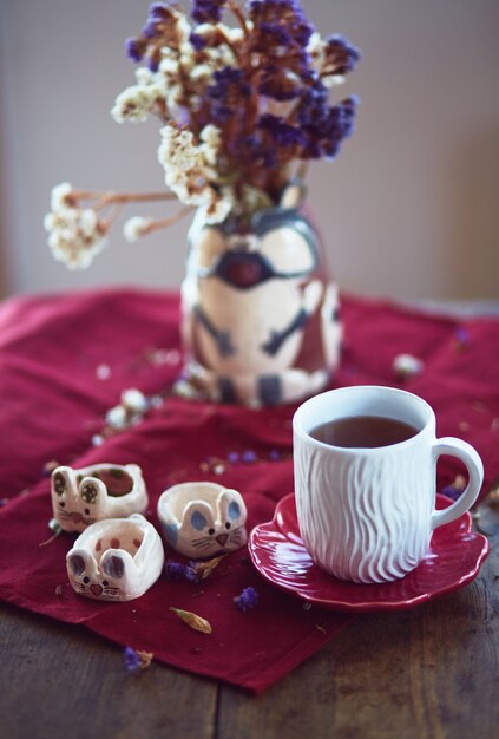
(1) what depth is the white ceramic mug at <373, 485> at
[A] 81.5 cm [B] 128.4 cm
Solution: A
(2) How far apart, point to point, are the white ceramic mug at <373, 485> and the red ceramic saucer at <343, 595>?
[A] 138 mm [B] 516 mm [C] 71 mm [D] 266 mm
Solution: C
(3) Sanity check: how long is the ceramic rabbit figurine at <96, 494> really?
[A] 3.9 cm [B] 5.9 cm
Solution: B
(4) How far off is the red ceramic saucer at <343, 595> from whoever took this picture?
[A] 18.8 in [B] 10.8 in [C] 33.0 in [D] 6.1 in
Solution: C
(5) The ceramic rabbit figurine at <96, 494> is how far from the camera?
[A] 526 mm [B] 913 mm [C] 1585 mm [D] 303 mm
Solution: B
